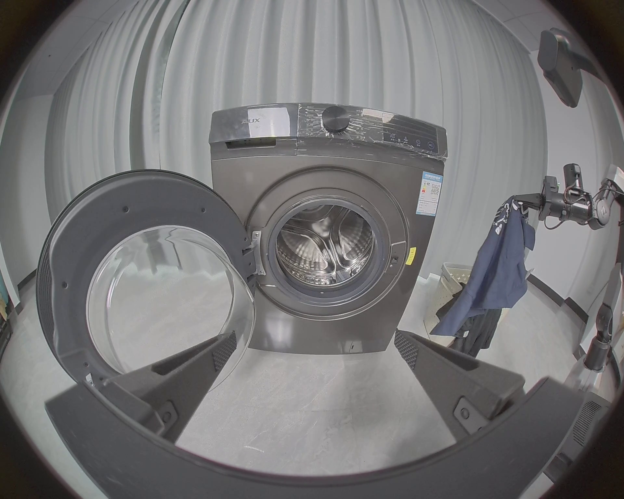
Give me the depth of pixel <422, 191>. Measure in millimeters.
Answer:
371 millimeters
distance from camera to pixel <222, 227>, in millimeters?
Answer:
314 millimeters
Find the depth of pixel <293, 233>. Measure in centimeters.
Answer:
74.3 centimeters
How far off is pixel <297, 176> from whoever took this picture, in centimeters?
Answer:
37.7 centimeters
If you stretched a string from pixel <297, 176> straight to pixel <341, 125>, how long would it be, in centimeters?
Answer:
15.0 centimeters
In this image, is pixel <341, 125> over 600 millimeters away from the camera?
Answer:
No
